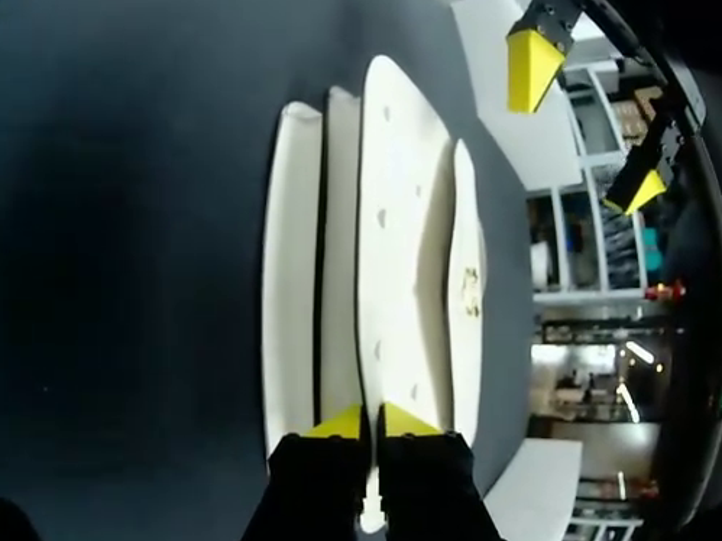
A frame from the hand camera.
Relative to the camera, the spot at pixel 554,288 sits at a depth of 209.8 cm.
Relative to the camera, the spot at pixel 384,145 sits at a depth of 11.3 cm.
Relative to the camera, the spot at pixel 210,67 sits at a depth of 11.0 cm.
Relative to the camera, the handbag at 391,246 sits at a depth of 11.3 cm.
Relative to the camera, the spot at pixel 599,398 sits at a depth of 251.0 cm.
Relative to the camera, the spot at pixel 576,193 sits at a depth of 233.5 cm.
